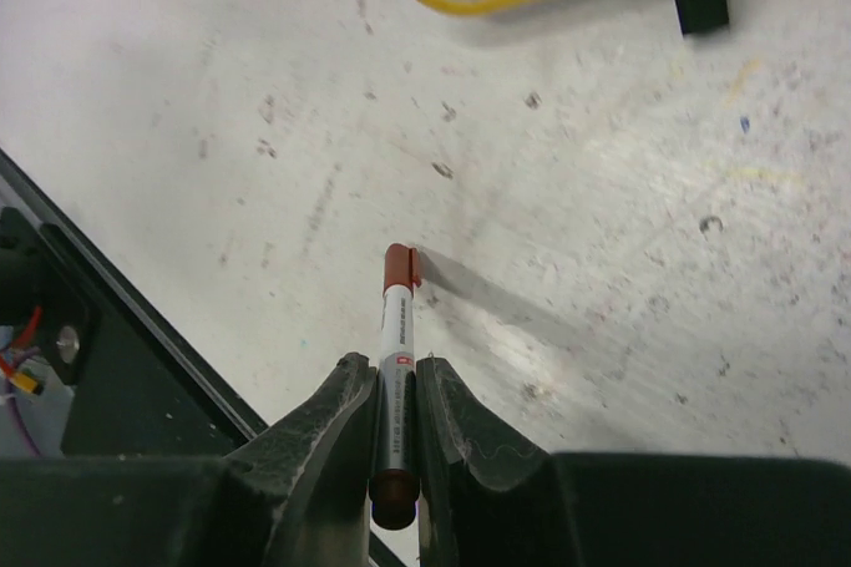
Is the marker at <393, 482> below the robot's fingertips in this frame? Yes
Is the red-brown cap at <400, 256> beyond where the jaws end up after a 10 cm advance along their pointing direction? No
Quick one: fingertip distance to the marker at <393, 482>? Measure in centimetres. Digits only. 4.8
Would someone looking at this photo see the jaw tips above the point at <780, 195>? No
